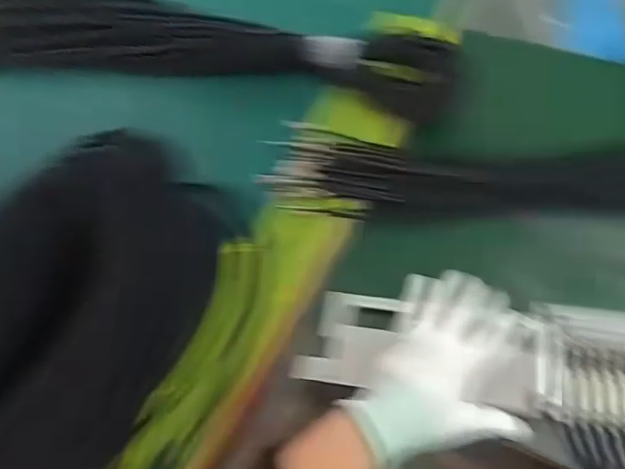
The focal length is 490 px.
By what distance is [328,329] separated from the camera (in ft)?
1.539

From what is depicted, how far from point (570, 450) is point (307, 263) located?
0.289 meters

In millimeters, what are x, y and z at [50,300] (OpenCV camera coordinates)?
(-208, 53, 425)

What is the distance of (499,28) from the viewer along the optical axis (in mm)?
1723

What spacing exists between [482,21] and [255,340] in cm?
173.6

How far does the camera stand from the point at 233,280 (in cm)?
49.4

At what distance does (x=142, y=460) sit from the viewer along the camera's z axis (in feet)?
1.391

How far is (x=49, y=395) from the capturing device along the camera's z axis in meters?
0.428

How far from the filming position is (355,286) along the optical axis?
0.514 m

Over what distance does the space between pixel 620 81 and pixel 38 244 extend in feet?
2.108

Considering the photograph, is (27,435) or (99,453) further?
(99,453)

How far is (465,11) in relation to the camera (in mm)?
1866

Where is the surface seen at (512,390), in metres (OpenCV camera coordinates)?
(0.171, 0.133, 0.405)

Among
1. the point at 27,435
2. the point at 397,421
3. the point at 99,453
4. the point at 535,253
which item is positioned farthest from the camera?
the point at 535,253

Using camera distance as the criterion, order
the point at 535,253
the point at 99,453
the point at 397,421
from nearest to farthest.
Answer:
the point at 397,421
the point at 99,453
the point at 535,253

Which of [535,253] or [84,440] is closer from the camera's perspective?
[84,440]

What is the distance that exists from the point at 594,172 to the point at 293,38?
1.391 ft

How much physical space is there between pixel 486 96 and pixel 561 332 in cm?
37.1

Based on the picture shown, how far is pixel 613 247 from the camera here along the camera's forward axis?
1.725ft

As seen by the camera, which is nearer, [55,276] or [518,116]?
[55,276]

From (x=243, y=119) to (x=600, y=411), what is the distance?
49.3 cm

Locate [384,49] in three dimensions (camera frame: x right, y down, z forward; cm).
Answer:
(8.9, -22.8, 60.4)

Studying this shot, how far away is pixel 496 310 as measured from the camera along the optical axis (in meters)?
0.433
